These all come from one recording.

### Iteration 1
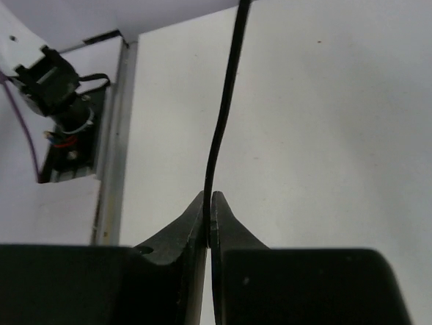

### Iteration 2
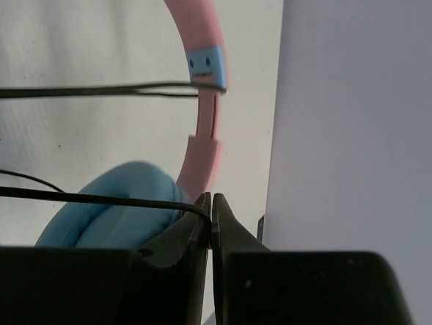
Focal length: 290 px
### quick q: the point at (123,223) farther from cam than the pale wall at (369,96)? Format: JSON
{"estimate": false}

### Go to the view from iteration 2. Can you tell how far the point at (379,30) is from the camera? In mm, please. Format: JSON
{"estimate_mm": 445}

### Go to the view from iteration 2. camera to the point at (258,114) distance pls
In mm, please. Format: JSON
{"estimate_mm": 523}

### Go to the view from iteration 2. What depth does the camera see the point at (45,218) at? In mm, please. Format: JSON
{"estimate_mm": 238}

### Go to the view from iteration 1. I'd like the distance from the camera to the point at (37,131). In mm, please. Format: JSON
{"estimate_mm": 577}

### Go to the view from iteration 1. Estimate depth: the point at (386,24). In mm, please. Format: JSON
{"estimate_mm": 508}

